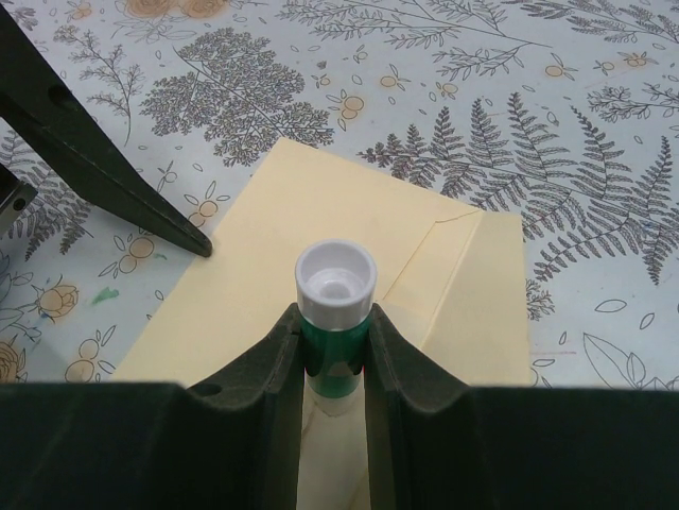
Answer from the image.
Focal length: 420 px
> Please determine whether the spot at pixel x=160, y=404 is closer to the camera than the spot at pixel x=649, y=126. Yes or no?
Yes
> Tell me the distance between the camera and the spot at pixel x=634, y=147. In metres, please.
Around 0.196 m
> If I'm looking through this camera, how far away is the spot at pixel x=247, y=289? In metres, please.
Around 0.185 m
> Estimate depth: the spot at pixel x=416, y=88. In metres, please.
Around 0.227 m
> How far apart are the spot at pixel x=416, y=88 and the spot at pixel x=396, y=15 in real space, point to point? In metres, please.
Around 0.064 m
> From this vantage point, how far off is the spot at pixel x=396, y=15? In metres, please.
Around 0.255 m
